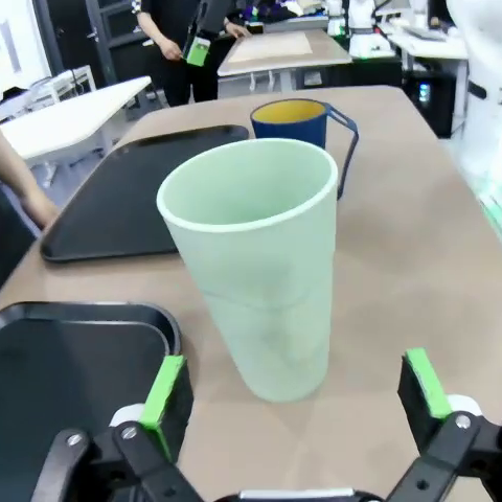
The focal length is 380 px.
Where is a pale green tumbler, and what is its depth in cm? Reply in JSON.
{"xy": [255, 272], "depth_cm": 16.3}
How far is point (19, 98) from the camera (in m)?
2.41
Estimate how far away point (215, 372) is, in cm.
28.0
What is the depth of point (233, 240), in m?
0.15
